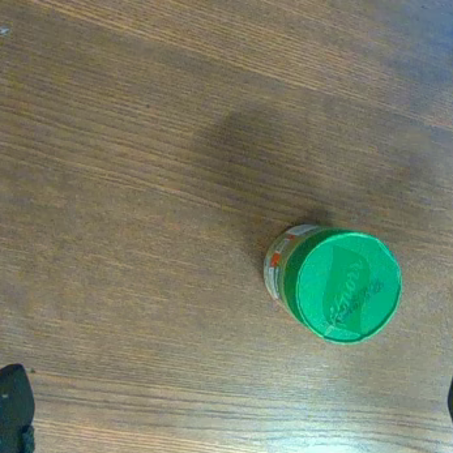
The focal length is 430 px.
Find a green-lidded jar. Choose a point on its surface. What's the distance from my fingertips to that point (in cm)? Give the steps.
Where the fingertips would meet: at (239, 385), depth ≈ 9.5 cm
Green-lidded jar: at (343, 283), depth ≈ 24.4 cm
Forward = object depth − fingertip depth = 24.4 − 9.5 = 14.9 cm
Right of the fingertips ≈ 5.8 cm
Down from the fingertips ≈ -0.6 cm
Total distance = √(forward² + right² + down²) = √(14.9² + 5.8² + (-0.6)²) = 16.0 cm
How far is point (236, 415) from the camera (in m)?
0.326
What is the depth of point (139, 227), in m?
0.303
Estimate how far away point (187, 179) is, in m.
0.307
